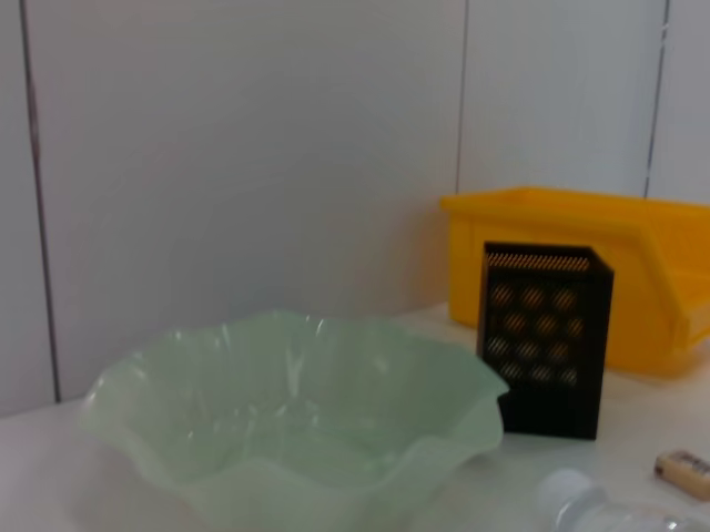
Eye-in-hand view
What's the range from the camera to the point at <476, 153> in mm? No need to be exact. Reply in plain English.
The point at <476, 153> sits about 699mm away.
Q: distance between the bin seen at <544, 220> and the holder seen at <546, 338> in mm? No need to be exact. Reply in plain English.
About 159mm.
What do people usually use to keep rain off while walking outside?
An umbrella
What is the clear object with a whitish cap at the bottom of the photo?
A plastic bottle
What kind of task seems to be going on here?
Probably picking up or sorting tabletop items
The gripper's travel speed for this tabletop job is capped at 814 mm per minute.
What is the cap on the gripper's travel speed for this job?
The gripper's travel speed is capped at 814 mm per minute.
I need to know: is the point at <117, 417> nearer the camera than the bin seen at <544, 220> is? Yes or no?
yes
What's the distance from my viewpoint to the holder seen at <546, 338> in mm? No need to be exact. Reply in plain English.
Looks like 409mm.
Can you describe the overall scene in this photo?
Several items sit on a white surface in front of pale panels. There is a wavy-edged pale green dish, a black holder with a pattern of holes, and a yellow plastic bin behind it. Part of a clear bottle and a small tan block are near the lower right.
